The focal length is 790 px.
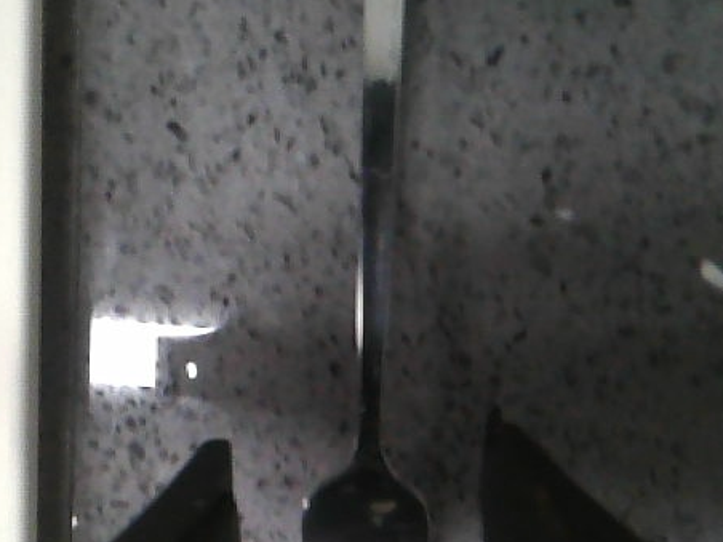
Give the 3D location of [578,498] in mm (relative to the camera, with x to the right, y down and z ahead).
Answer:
(25, 26, 91)

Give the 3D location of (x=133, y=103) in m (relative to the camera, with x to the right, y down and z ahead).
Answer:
(-0.044, -0.032, 0.150)

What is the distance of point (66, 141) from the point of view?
151 mm

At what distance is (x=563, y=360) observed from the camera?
154 millimetres

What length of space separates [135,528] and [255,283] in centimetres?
7.2

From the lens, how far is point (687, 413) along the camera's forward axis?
155 mm

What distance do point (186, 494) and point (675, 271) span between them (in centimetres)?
10.2

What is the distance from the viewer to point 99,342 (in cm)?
15.6

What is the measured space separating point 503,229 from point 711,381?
50mm

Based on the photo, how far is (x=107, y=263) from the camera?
154 millimetres

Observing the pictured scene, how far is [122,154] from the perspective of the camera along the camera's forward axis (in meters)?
0.15

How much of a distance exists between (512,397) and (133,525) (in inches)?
3.42

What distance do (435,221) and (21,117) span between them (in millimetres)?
78

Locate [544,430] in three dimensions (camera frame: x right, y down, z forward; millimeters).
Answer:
(36, 31, 156)

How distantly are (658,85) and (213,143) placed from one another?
3.29 inches

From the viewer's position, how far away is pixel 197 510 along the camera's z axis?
3.53 inches

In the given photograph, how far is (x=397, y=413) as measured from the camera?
15.6 centimetres

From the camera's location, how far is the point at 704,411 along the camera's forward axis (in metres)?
0.15
